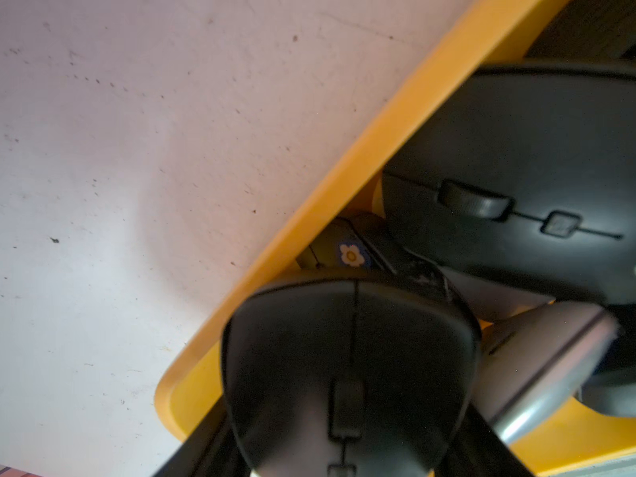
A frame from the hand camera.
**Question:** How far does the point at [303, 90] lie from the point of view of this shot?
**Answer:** It's roughly 101 millimetres from the lens.

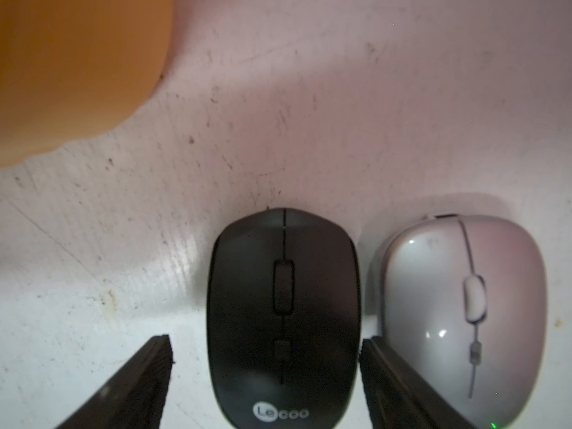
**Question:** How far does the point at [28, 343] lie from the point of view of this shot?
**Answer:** It's roughly 119 millimetres from the lens.

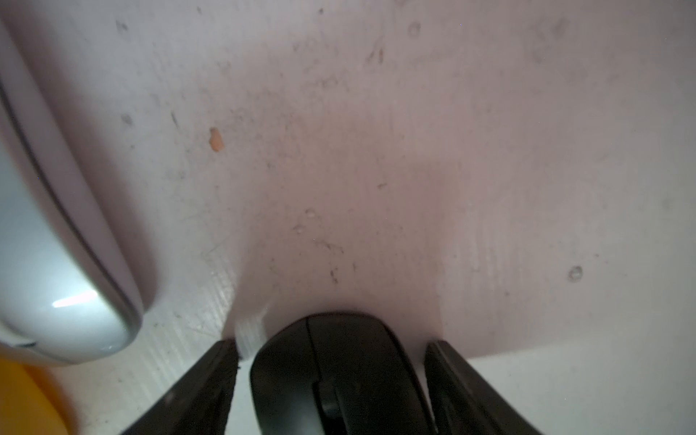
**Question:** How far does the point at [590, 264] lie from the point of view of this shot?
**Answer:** It's roughly 91 millimetres from the lens.

